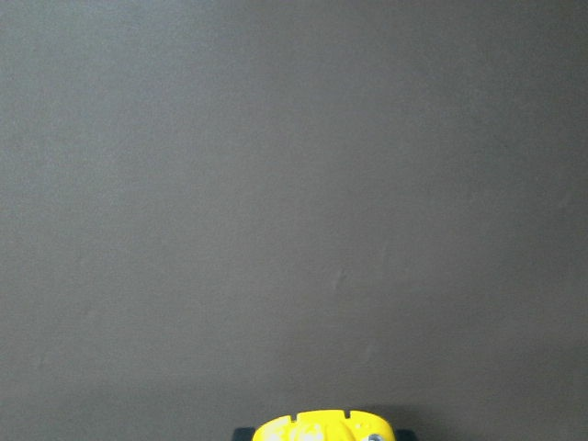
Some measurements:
1. distance from camera to the spot at pixel 296,215 in centimetres?
17.3 cm
2. Estimate depth: the spot at pixel 13,70. Report lengths in centimetres.
18.1 cm
3. Tell me the distance from the viewpoint to the spot at pixel 249,326. Report lengths in centimetres.
17.1 cm
4. Estimate the camera's range to the spot at pixel 216,46. Report lengths in centimetres.
17.8 cm
5. What's the camera depth reading for the spot at pixel 140,363 in centimetres?
17.1 cm
6. Range to the spot at pixel 91,35 in centimetres?
18.0 cm
